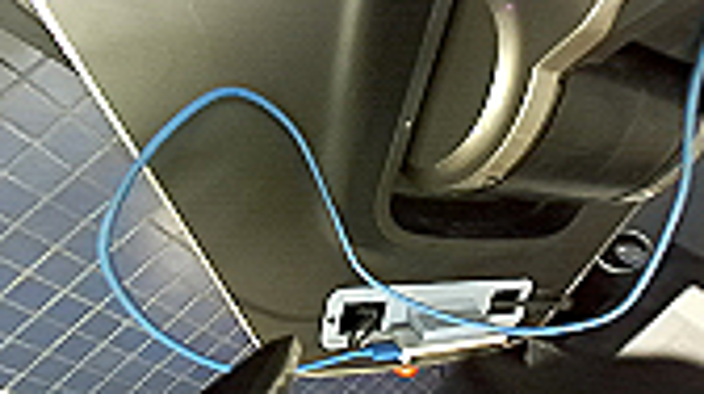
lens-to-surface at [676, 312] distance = 81.3 centimeters.
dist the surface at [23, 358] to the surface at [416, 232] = 66.0 centimeters.
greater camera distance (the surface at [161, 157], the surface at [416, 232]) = The surface at [416, 232].
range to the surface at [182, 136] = 20.5 centimeters.
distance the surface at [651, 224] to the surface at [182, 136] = 124.5 centimeters.
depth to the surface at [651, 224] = 102.7 centimeters.
